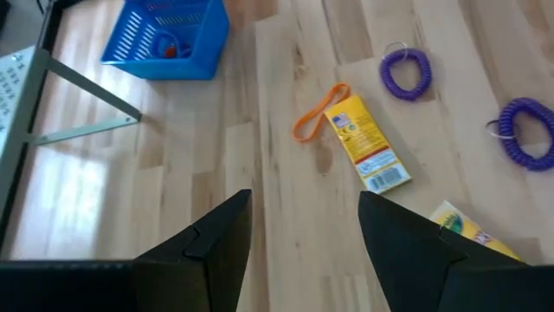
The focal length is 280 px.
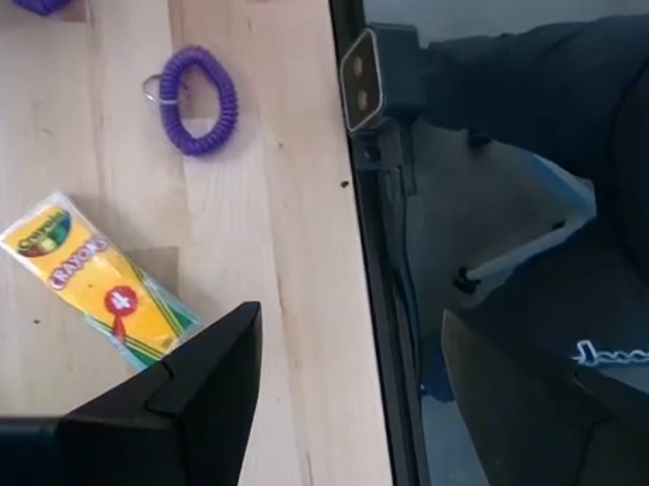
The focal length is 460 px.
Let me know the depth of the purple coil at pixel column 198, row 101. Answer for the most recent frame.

Its depth is about 25.3 centimeters.

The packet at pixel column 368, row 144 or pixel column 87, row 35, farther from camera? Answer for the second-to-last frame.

The farther one is pixel column 87, row 35.

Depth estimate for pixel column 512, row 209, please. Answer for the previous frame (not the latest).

21.5 centimeters.

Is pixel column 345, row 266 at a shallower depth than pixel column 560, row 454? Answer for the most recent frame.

no

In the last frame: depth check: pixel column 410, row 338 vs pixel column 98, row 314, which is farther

It's pixel column 410, row 338.

